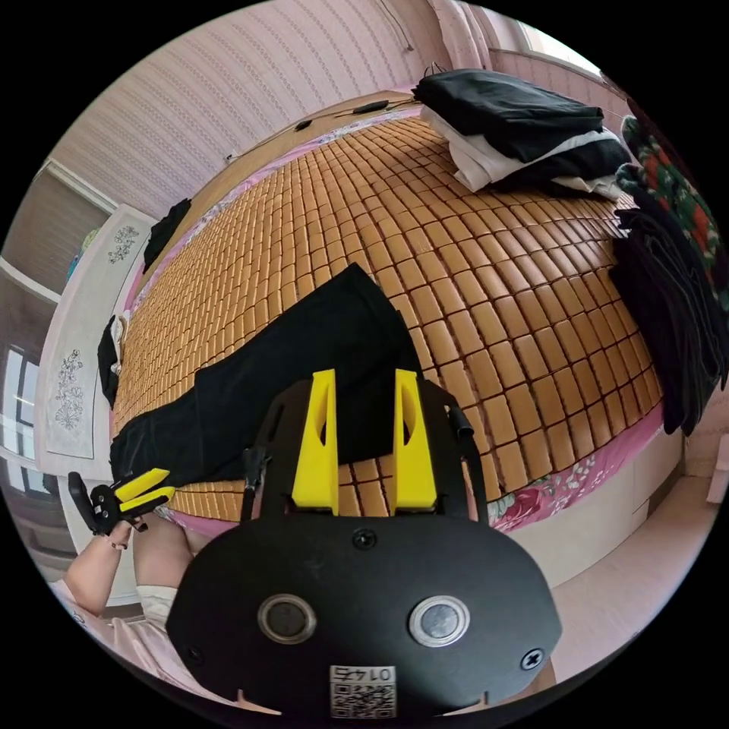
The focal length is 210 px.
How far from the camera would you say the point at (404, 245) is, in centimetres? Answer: The depth is 21.8 centimetres.
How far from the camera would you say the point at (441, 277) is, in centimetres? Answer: The depth is 19.6 centimetres.
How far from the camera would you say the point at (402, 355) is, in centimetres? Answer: The depth is 19.0 centimetres.
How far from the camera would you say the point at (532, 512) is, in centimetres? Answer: The depth is 13.4 centimetres.
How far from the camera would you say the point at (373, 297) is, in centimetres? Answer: The depth is 21.2 centimetres.
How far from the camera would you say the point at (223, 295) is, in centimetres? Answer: The depth is 33.2 centimetres.
